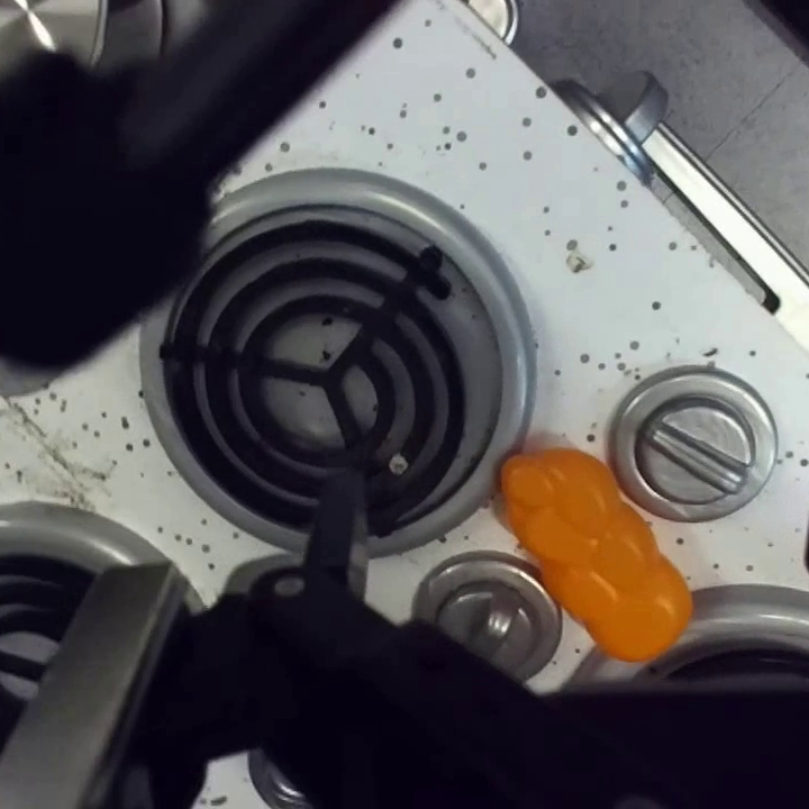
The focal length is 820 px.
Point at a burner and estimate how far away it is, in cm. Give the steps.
Location: (336, 352)
Opposite edges: (245, 528), (441, 206)
Apparent size = √((441 − 245)² + (528 − 206)²) = 377 px
Actual size ≈ 13.4 cm
Depth = focal length × actual size / apparent size = 820 × 13.4 / 377 = 29.1 cm
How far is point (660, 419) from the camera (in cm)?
26.9
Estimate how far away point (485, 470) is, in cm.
27.8
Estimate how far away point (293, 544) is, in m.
0.301
